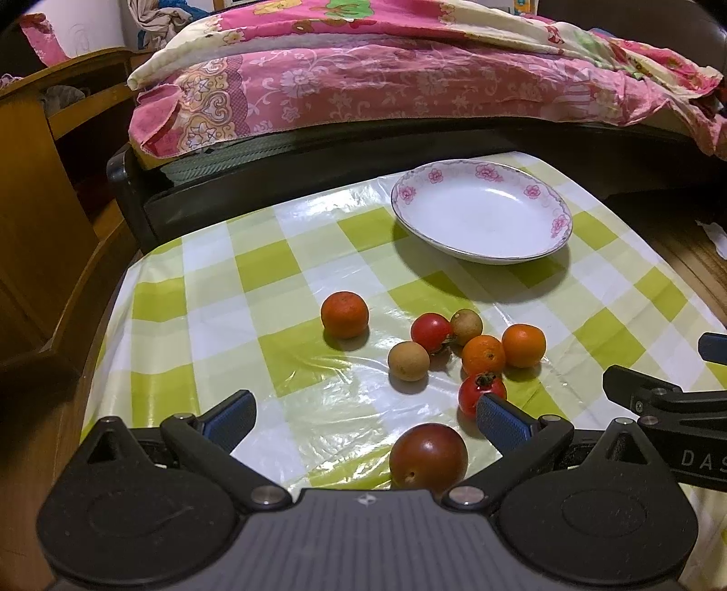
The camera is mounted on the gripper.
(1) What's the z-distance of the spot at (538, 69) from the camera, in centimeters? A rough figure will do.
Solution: About 35 centimeters
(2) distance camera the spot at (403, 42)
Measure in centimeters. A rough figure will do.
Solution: About 33 centimeters
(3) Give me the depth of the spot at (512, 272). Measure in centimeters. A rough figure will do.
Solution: About 28 centimeters
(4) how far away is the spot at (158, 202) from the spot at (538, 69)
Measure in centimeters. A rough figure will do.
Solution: About 55 centimeters
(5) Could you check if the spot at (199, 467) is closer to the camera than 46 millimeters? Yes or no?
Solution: No
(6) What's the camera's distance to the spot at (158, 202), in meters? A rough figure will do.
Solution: About 0.33 meters
